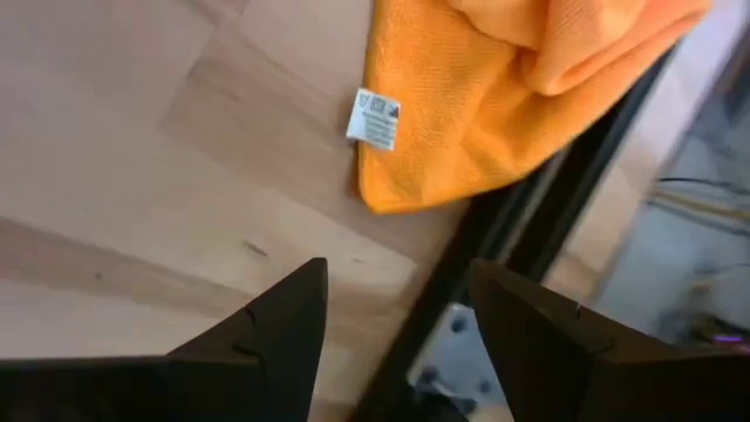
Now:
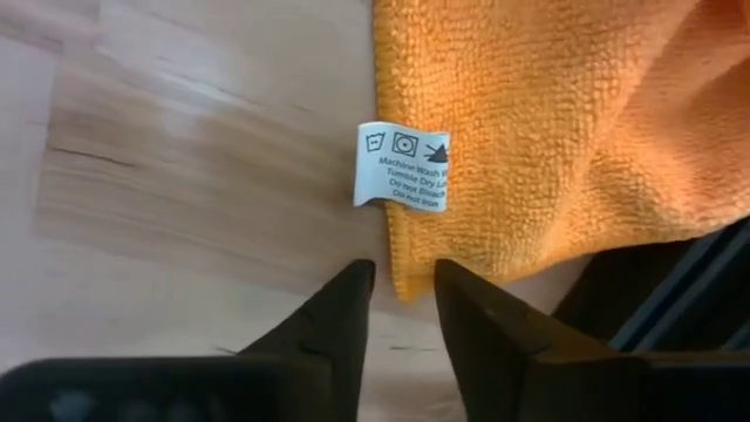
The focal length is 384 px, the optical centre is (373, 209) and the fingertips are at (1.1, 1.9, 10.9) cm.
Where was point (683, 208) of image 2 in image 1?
[509, 164]
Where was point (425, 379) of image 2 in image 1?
[373, 291]
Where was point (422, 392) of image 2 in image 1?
[368, 300]
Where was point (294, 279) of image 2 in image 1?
[305, 194]
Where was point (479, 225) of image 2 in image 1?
[409, 163]
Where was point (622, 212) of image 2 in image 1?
[480, 169]
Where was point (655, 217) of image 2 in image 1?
[497, 169]
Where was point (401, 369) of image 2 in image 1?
[357, 279]
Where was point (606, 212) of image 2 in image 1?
[472, 168]
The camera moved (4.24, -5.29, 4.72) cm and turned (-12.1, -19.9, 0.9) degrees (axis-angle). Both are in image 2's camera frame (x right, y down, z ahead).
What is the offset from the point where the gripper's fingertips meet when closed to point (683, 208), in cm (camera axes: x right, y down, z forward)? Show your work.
Same point in image 1: (509, 164)
Lens distortion: small
With the camera's turn undone = (509, 164) rotated by (12.1, 19.9, -0.9) degrees = (702, 53)
Disparity in y = 53 - 208 = -155 px
Pixels from centre = 53 - 209 = -156 px
Depth = (focal length · move down - pixels from centre · move ahead) / disparity = (384 · (-5.29) - (-156) · 4.72) / (-155) = (-2031.36 - (-736.32)) / (-155) = -1295.04 / (-155) = 8.4 cm
Right of the camera = (x - centre x) · depth / focal length = (683 - 373) · 8.4 / 384 = 6.8 cm
Down from the camera = (y - centre y) · depth / focal length = (208 - 209) · 8.4 / 384 = 0.0 cm
From the fingertips = (right, down, depth) - fingertips = (6.8, 0.0, 8.4) - (1.1, 1.9, 10.9) = (5.7, -1.9, -2.5) cm
Would the fingertips close on that exact spot? no
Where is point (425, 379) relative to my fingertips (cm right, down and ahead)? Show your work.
Same point in image 1: (373, 291)
Lens distortion: small
With the camera's turn undone = (373, 291) rotated by (12.1, 19.9, -0.9) degrees = (512, 209)
Disparity in y = 209 - 379 = -170 px
Pixels from centre = 209 - 209 = 0 px
Depth = (focal length · move down - pixels from centre · move ahead) / disparity = (384 · (-5.29) - 0 · 4.72) / (-170) = (-2031.36 - 0) / (-170) = -2031.36 / (-170) = 11.9 cm
Right of the camera = (x - centre x) · depth / focal length = (425 - 373) · 11.9 / 384 = 1.6 cm
Down from the camera = (y - centre y) · depth / focal length = (379 - 209) · 11.9 / 384 = 5.3 cm
From the fingertips = (right, down, depth) - fingertips = (1.6, 5.3, 11.9) - (1.1, 1.9, 10.9) = (0.5, 3.4, 1.0) cm
Would the fingertips close on that exact spot? no
